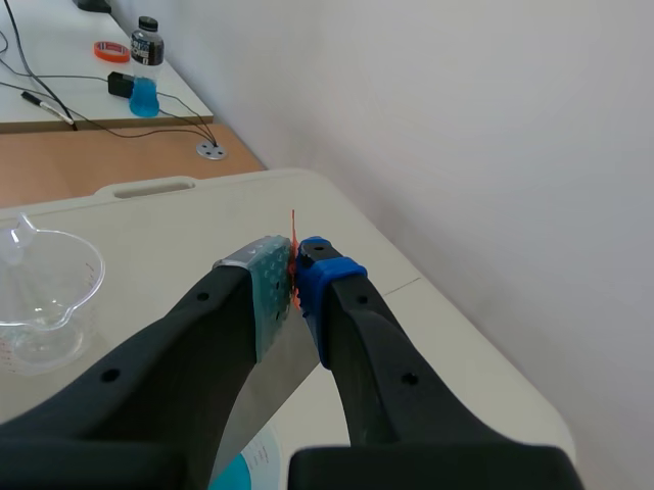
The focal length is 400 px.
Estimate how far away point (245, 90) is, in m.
1.003
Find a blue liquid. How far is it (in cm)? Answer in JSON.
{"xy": [144, 104], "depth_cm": 97.1}
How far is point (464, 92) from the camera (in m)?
0.605
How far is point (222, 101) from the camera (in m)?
1.093
